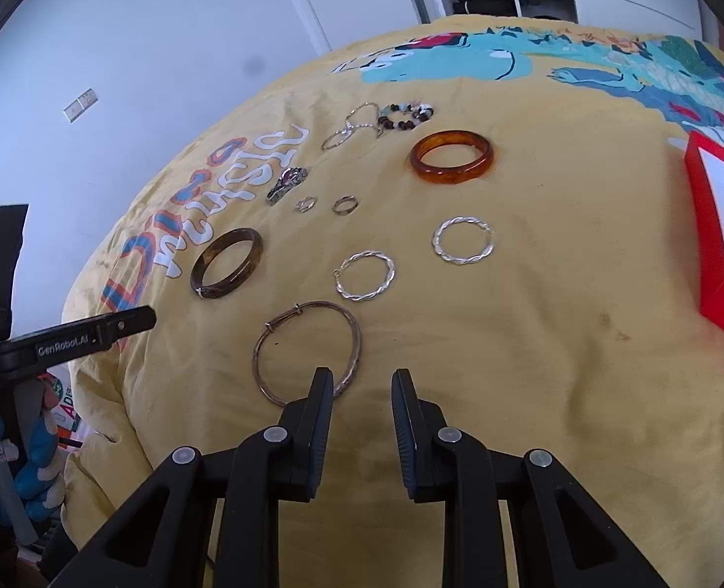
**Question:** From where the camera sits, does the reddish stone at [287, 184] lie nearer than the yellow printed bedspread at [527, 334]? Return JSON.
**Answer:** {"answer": false}

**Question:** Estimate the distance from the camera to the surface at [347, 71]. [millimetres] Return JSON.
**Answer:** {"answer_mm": 535}

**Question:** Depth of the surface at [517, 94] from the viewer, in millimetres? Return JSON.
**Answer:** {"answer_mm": 274}

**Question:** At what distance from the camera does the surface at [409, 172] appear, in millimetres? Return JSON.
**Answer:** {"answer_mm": 245}

